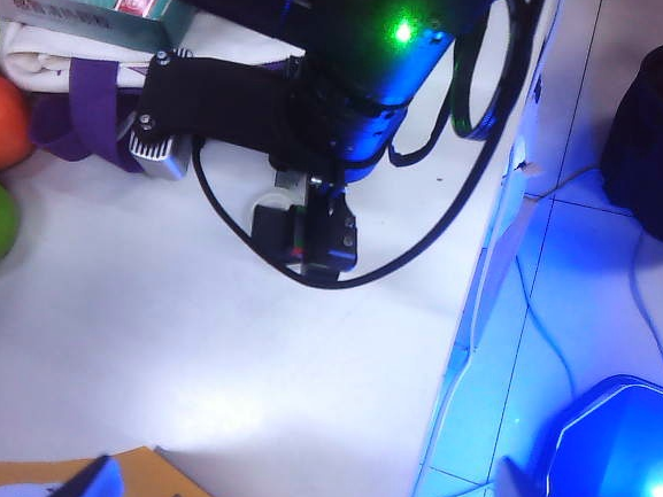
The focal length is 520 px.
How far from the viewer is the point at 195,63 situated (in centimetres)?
27.7

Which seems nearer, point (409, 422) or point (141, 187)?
point (409, 422)

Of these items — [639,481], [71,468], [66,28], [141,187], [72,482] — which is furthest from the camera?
[639,481]

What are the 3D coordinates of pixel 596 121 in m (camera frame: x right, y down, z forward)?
(0.594, -0.286, 1.152)

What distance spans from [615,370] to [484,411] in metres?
0.264

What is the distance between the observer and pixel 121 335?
1.269 ft

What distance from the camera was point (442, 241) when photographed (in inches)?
14.26

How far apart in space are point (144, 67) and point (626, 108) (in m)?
0.909

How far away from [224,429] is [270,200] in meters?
0.165

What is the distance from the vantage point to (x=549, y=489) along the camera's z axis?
869 millimetres

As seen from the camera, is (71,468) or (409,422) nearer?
(71,468)

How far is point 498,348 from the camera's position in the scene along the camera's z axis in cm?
104.5

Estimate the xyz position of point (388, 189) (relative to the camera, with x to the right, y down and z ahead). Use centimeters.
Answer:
(4.2, -4.3, 38.1)

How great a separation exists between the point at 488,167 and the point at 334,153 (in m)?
0.157

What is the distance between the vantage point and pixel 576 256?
1.069 metres

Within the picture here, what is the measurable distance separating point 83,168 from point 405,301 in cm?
28.4

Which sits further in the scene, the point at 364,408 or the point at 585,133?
the point at 585,133

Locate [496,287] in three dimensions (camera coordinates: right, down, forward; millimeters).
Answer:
(259, 61, 805)

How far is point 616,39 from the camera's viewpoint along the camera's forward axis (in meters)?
1.201

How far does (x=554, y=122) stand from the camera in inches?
46.08

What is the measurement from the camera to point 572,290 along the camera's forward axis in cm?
105.0

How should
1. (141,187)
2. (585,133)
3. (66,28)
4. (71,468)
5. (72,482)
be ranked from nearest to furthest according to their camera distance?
(72,482) < (71,468) < (66,28) < (141,187) < (585,133)

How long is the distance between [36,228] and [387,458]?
0.324 m
